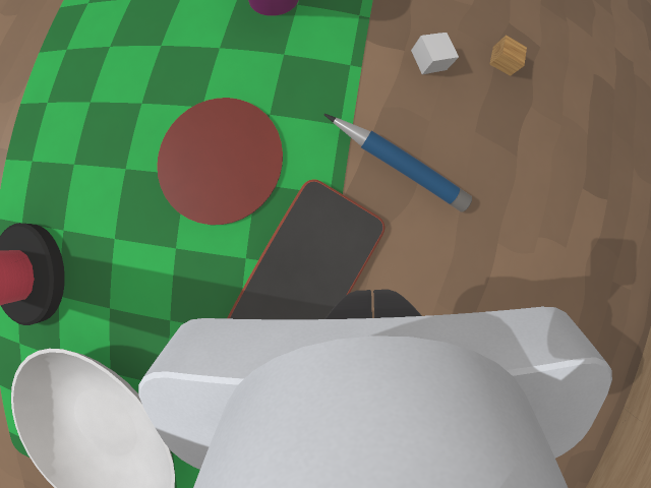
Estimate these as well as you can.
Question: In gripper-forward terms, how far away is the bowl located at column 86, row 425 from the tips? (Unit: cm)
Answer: Roughly 1.6 centimeters.

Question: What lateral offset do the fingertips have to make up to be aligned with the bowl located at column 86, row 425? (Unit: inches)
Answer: Maybe 10.2 inches left.

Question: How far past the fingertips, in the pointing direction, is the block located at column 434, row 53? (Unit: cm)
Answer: Approximately 17.7 centimeters.

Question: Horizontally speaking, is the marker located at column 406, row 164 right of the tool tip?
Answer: Yep.

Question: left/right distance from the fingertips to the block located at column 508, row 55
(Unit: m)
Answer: For the block located at column 508, row 55: 0.132 meters right.

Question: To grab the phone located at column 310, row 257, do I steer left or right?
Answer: Left for the phone located at column 310, row 257.

